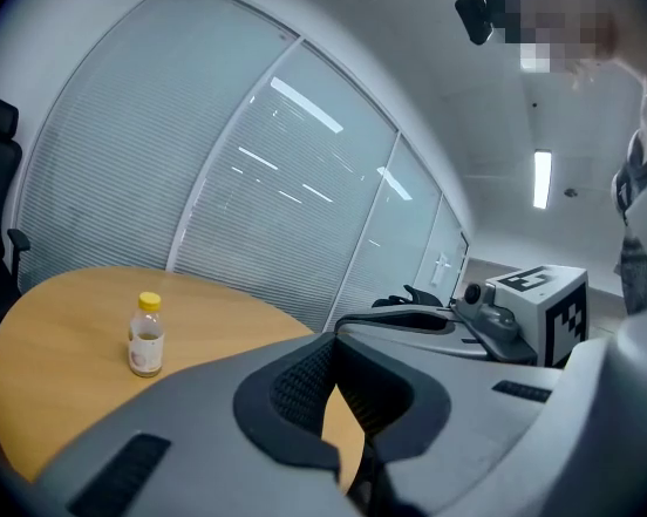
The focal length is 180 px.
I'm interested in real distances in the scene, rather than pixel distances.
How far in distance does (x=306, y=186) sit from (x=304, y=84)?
2.287 ft

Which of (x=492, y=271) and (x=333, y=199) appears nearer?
(x=333, y=199)

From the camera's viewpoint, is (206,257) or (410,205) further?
(410,205)

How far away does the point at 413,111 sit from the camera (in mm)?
1378

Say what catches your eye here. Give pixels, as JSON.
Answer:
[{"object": "bottle", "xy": [147, 334]}]

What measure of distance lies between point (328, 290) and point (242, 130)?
3.910 feet

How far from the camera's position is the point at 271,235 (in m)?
1.027

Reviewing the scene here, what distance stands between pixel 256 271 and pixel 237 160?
0.636 m

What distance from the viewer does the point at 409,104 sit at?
133.3 centimetres

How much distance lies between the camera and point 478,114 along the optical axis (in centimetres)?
135.8

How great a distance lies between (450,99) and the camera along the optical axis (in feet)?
4.674

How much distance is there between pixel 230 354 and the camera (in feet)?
1.498

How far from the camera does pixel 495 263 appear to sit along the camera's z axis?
270.2 cm

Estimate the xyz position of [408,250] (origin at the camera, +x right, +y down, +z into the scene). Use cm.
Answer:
(91.6, -8.2, 178.2)

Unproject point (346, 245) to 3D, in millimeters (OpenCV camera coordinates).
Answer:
(173, -98, 1330)

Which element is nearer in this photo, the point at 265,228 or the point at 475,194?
the point at 265,228

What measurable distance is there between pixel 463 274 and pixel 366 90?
379.1 cm

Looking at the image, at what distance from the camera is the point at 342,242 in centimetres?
130.5
